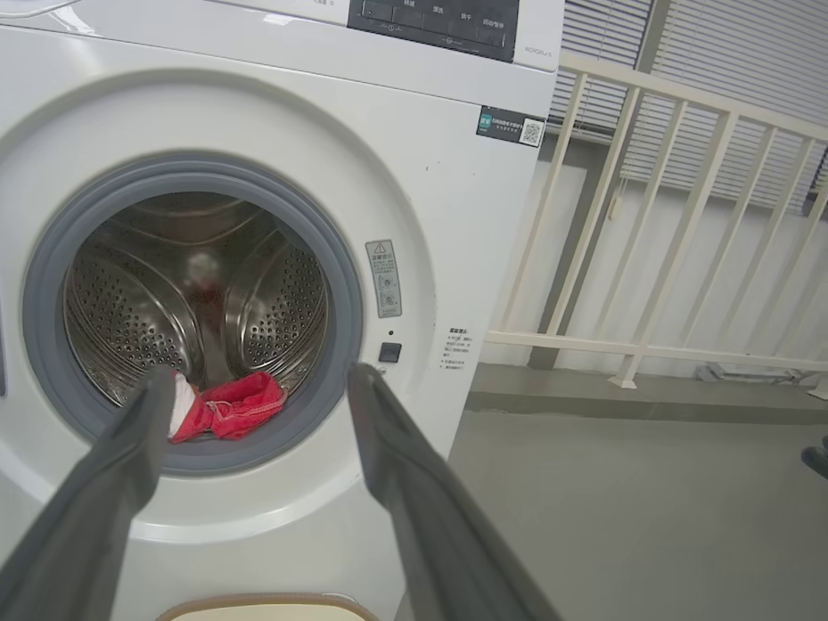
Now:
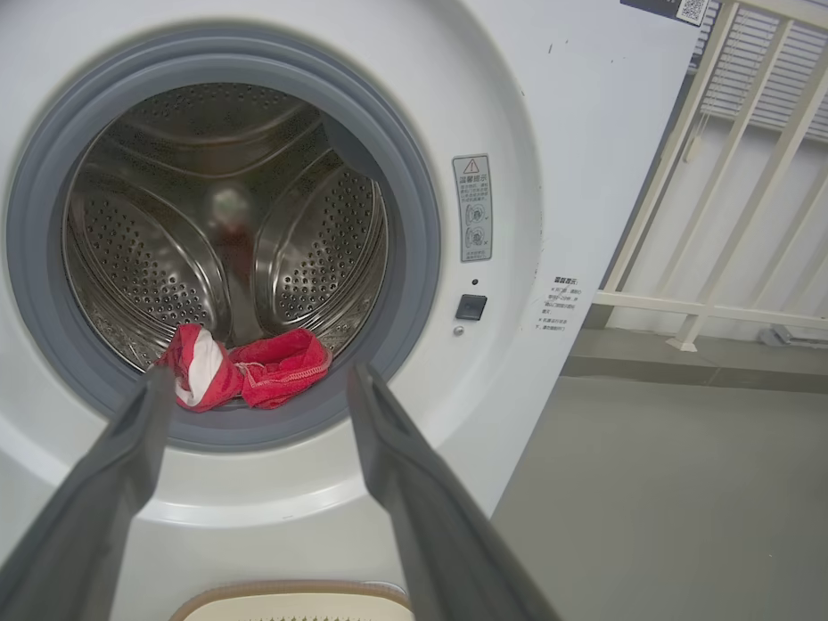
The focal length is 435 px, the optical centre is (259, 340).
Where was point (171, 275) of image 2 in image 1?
[150, 327]
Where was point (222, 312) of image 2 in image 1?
[196, 358]
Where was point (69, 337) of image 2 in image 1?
[69, 380]
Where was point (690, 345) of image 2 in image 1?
[629, 382]
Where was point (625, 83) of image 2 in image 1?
[484, 189]
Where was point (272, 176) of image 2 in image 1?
[239, 242]
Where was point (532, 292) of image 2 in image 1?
[433, 340]
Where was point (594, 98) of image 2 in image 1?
[462, 200]
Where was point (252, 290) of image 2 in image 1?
[223, 339]
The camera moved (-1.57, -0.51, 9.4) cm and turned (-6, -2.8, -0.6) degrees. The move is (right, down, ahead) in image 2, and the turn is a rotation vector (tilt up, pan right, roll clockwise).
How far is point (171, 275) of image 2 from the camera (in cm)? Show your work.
Match in image 1: (150, 327)
Lens distortion: small
Corrected for the turn = (150, 327) rotated by (6, 2.8, 0.6) degrees = (172, 280)
Parallax in y = 280 - 275 = 5 px, too small to triangulate
Depth ≈ 70.7 cm
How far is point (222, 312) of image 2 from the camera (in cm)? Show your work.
Match in image 1: (196, 358)
Lens distortion: small
Corrected for the turn = (196, 358) rotated by (6, 2.8, 0.6) degrees = (218, 312)
Parallax in x = 218 - 222 = -4 px, too small to triangulate
Depth ≈ 73.7 cm
